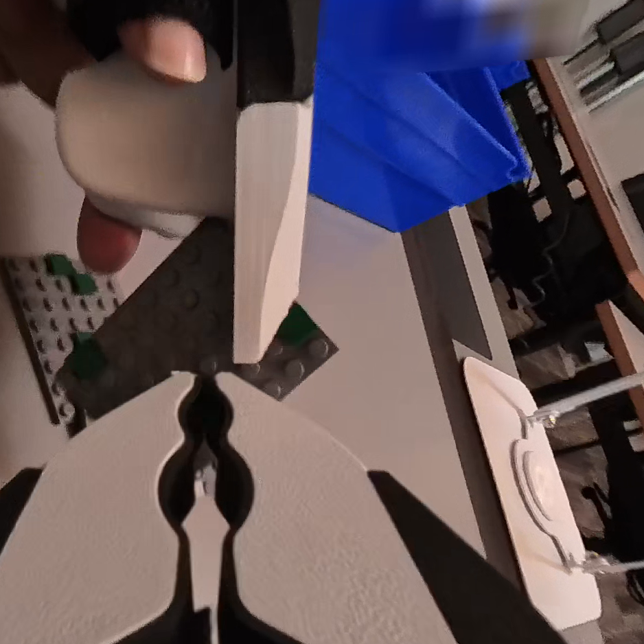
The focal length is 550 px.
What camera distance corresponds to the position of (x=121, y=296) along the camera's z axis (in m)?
0.222

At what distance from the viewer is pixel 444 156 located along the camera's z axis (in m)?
0.411

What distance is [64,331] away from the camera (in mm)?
190

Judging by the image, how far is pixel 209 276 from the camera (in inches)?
5.49

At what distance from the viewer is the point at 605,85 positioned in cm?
516.8

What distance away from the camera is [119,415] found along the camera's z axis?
0.334 feet

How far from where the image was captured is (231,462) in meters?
0.095

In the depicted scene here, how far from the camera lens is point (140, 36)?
11.3 centimetres

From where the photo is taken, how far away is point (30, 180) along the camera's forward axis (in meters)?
0.213
